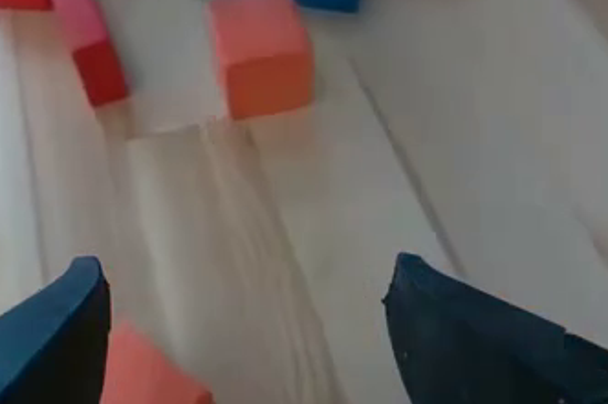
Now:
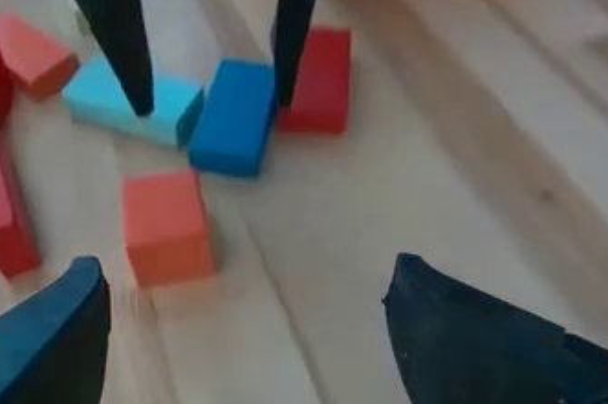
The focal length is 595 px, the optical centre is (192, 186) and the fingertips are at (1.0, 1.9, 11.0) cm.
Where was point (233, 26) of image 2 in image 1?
out of view
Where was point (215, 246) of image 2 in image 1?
[315, 76]
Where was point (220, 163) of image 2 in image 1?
out of view
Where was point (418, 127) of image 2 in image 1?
out of view
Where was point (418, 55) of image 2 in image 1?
out of view
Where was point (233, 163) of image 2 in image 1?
out of view
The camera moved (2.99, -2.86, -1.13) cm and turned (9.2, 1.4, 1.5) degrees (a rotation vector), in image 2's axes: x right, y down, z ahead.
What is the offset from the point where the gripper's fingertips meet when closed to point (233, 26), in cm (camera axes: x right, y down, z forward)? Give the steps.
In image 1: out of view, so can't triangulate
Depth ≈ 32.3 cm
Right of the camera = (x − centre x) × depth / focal length = (233 − 192) × 32.3 / 595 = 2.2 cm
Down from the camera = (y − centre y) × depth / focal length = (26 − 186) × 32.3 / 595 = -8.7 cm
From the fingertips = (right, down, depth) − fingertips = (2.2, -8.7, 32.3) − (1.0, 1.9, 11.0) = (1.2, -10.6, 21.3) cm
Would the fingertips close on that exact spot? no
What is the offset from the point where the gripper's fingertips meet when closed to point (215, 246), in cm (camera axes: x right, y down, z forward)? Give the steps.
In image 1: (315, 76)
Lens distortion: small
Without the rotation = (315, 76) rotated by (-9.2, -1.4, -1.5) degrees = (296, 170)
Disparity in x = 296 − 215 = 81 px
Pixels from centre = 296 − 192 = 104 px
Depth = (focal length × move right − pixels from centre × move ahead) / disparity = (595 × 2.99 − 104 × (-1.13)) / 81 = (1779.05 − (-117.52)) / 81 = 1896.57 / 81 = 23.4 cm
Right of the camera = (x − centre x) × depth / focal length = (215 − 192) × 23.4 / 595 = 0.9 cm
Down from the camera = (y − centre y) × depth / focal length = (246 − 186) × 23.4 / 595 = 2.4 cm
From the fingertips = (right, down, depth) − fingertips = (0.9, 2.4, 23.4) − (1.0, 1.9, 11.0) = (-0.1, 0.5, 12.4) cm
Would the fingertips close on that exact spot? no
